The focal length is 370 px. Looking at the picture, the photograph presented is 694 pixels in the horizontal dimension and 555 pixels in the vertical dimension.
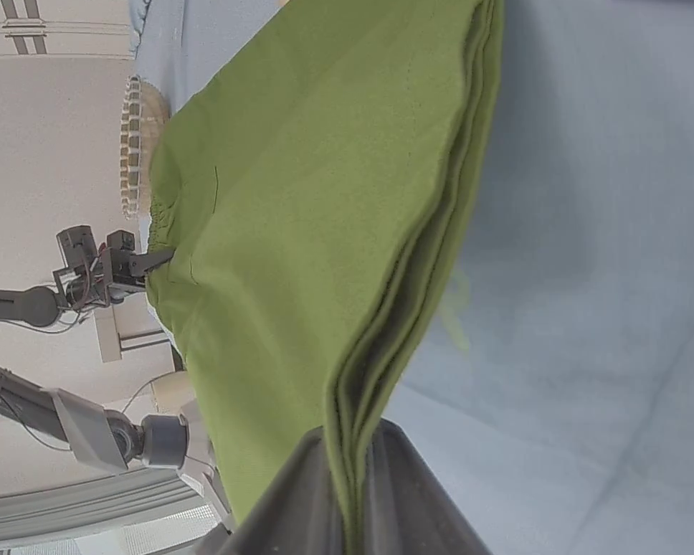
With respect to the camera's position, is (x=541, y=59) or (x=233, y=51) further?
(x=233, y=51)

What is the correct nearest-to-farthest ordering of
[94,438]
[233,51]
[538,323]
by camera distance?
1. [538,323]
2. [233,51]
3. [94,438]

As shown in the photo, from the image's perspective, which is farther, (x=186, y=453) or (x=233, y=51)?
(x=186, y=453)

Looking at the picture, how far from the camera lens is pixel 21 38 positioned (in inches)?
55.97

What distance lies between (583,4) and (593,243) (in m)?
0.076

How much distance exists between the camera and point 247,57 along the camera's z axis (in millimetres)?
226

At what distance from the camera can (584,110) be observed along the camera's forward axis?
0.096 metres

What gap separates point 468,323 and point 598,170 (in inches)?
3.02

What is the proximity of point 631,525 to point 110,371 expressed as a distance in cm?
401.2

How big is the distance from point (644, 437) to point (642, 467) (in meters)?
0.011

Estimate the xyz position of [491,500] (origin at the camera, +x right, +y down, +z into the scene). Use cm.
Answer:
(6.4, 10.0, 14.9)

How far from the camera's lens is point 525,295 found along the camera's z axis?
4.94 inches

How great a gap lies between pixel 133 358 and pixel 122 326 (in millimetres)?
343

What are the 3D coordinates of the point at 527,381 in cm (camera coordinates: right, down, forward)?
(6.7, 3.9, 12.9)

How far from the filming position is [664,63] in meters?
0.073

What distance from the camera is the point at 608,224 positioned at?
0.098 meters

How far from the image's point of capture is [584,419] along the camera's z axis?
0.367ft

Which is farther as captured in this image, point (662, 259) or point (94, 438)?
point (94, 438)

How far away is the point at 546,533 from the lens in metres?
0.127

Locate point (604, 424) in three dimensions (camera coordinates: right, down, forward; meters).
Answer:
(0.085, 0.050, 0.106)

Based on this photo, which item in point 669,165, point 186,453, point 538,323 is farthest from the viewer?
point 186,453

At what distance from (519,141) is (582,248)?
0.042 meters

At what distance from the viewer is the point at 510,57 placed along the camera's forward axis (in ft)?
0.364
